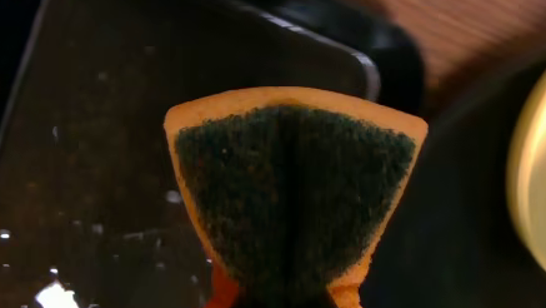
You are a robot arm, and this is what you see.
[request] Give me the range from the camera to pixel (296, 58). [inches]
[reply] 8.5 in
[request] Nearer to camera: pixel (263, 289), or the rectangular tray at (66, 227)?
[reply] Pixel (263, 289)
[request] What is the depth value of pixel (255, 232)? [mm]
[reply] 81 mm
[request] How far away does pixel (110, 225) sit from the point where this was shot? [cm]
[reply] 19.8 cm
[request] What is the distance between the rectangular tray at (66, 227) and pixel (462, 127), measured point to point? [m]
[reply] 0.227 m
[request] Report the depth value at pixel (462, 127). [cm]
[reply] 24.8 cm
